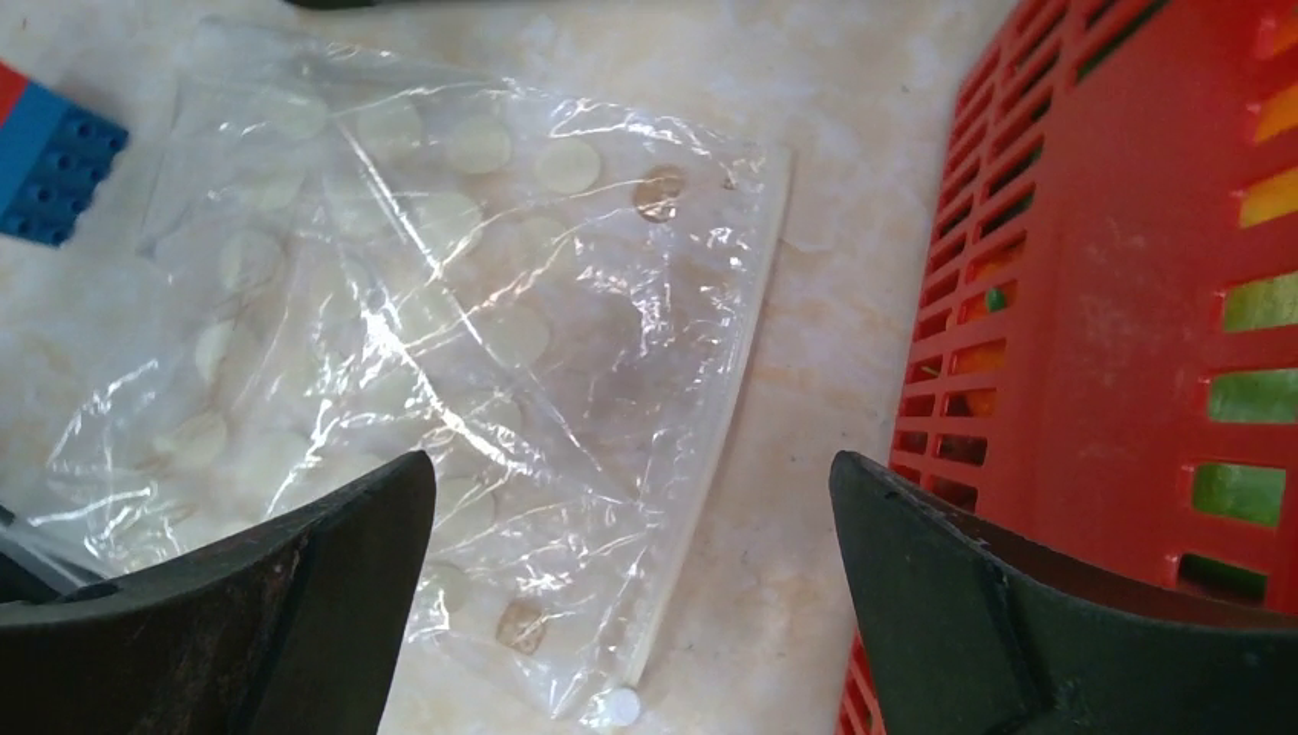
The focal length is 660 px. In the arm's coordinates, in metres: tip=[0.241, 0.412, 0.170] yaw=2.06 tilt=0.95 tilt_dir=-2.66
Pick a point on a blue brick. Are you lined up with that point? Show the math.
Blue brick: pixel (60, 144)
Going straight down, the gripper lands at: (635, 445)
Offset right in the image ≈ -0.242 m
Offset up in the image ≈ 0.126 m
Image right, in the arm's axes = (cos(yaw), sin(yaw)) = (cos(2.06), sin(2.06)) = (-0.470, 0.883)
Image up, in the arm's axes = (-sin(yaw), cos(yaw)) = (-0.883, -0.470)
Move = offset right × image right + offset up × image up = -0.242 × (-0.470, 0.883) + 0.126 × (-0.883, -0.470) = (0.002, -0.273) m
New position = tip + move = (0.241, 0.412) + (0.002, -0.273) = (0.243, 0.139) m
Distance to move = √(0.002² + (-0.273)²) = 0.273 m
Lined up (within 0.02 m)? 0.273 ≥ 0.02, so no
